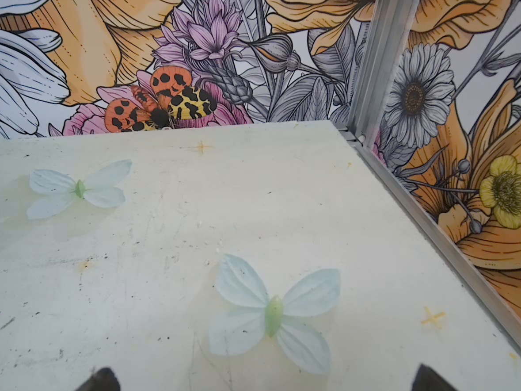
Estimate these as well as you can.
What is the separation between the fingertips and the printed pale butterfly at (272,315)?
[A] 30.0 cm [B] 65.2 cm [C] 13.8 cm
[C] 13.8 cm
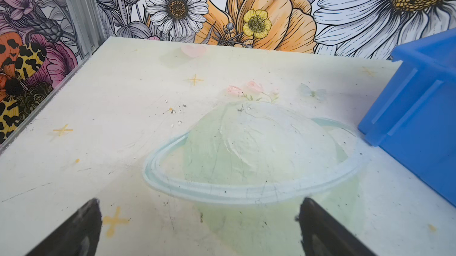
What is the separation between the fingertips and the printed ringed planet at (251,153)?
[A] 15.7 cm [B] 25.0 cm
[A] 15.7 cm
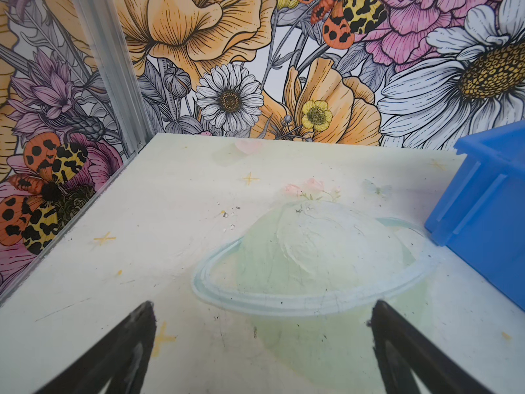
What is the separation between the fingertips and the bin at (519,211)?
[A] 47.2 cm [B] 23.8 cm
[B] 23.8 cm
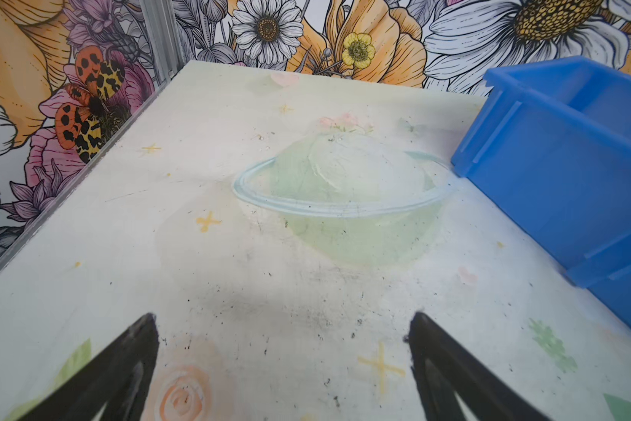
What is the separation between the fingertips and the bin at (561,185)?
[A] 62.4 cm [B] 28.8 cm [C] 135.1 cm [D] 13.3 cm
[B] 28.8 cm
